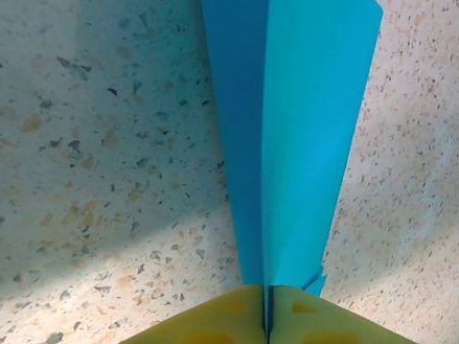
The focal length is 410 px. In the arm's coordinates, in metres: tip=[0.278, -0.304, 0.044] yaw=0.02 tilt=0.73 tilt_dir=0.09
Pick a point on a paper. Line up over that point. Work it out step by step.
Paper: at (292, 24)
Going straight down, the gripper lands at: (190, 240)
Offset right in the picture ≈ 0.032 m
Offset up in the picture ≈ 0.057 m
Picture right, in the arm's axes = (cos(yaw), sin(yaw)) = (cos(0.02), sin(0.02)) = (1.000, 0.020)
Picture up, in the arm's axes = (-sin(yaw), cos(yaw)) = (-0.020, 1.000)
Move = offset right * picture right + offset up * picture up = 0.032 * (1.000, 0.020) + 0.057 * (-0.020, 1.000) = (0.031, 0.058) m
Target = tip + move = (0.278, -0.304) + (0.031, 0.058) = (0.309, -0.246) m
Length of the move = sqrt(0.031^2 + 0.058^2) = 0.066 m
Lined up to begin with (within 0.02 m)? 0.066 >= 0.02, so no
